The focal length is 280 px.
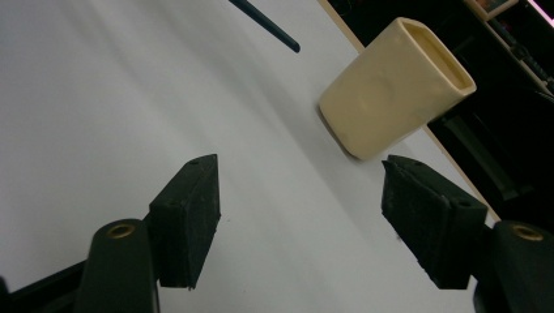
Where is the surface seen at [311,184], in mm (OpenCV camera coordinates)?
(30, 23, 239)

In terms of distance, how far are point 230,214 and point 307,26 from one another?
12.45 inches

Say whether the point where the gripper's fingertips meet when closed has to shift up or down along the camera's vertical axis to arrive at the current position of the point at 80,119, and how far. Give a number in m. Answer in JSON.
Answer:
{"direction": "up", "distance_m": 0.030}

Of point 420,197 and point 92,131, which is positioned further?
point 92,131

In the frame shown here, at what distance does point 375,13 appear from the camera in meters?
1.836

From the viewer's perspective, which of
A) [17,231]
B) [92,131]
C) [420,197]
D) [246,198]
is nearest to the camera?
[420,197]

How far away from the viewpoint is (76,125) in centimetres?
15.9

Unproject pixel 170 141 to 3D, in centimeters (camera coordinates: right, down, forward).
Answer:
(-7.0, -1.0, 18.7)

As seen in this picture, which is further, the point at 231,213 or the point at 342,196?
the point at 342,196

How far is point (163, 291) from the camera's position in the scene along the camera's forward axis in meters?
0.134

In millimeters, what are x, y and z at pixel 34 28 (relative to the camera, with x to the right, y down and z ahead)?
(-150, -80, 175)

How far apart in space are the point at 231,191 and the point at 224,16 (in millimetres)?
201

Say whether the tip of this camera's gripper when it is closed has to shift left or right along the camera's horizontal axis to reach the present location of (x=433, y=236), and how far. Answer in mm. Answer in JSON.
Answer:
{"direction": "right", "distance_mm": 33}

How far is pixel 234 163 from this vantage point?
206mm

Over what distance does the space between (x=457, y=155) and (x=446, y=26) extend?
934 mm

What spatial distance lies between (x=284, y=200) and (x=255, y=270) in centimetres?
5.8

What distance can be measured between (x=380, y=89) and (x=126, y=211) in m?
0.209

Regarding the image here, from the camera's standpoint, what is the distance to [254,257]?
0.177 meters

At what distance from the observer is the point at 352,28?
6.498 ft

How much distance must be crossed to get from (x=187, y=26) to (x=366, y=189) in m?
0.227

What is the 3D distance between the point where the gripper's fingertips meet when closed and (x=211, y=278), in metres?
0.087

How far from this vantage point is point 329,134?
0.291m

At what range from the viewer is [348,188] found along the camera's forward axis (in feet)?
0.863

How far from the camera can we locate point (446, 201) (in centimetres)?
7.2

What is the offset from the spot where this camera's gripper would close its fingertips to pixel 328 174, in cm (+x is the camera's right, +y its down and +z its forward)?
(3.9, 0.7, 14.5)

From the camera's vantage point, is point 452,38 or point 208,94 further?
point 452,38

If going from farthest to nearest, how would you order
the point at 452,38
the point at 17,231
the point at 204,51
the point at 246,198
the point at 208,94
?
1. the point at 452,38
2. the point at 204,51
3. the point at 208,94
4. the point at 246,198
5. the point at 17,231
